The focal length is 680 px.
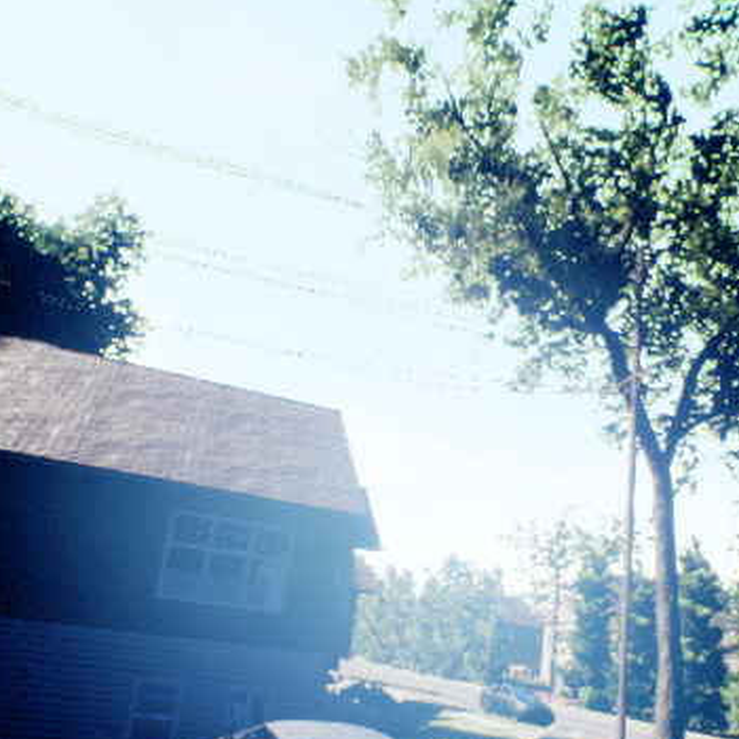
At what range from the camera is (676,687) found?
50.2ft

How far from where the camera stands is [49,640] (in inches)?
555

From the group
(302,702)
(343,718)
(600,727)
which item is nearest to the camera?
(302,702)

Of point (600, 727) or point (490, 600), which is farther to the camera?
point (490, 600)

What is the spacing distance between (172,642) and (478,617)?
56.2m

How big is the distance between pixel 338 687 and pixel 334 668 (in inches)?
884

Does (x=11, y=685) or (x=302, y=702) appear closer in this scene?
(x=11, y=685)

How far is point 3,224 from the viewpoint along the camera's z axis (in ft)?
123

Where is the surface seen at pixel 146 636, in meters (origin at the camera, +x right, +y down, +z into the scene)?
(-4.94, 6.03, 14.61)

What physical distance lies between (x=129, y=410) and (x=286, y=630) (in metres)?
7.37

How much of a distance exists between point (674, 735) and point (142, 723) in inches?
745

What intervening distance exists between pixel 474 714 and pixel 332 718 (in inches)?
272

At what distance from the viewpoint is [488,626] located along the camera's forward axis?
62.9 meters

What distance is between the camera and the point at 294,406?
2250 cm

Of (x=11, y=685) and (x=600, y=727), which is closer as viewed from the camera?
(x=11, y=685)

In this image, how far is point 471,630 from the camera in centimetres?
6961

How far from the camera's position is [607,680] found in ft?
137

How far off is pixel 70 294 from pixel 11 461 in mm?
22480

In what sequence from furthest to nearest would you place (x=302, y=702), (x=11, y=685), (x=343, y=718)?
(x=343, y=718)
(x=302, y=702)
(x=11, y=685)

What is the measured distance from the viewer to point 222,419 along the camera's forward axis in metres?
19.9

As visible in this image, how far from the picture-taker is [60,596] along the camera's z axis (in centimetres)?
1446

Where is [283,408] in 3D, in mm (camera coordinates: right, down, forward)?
(-2683, 1451, 22050)

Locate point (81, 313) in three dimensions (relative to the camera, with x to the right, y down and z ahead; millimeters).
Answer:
(-14463, -2393, 36373)
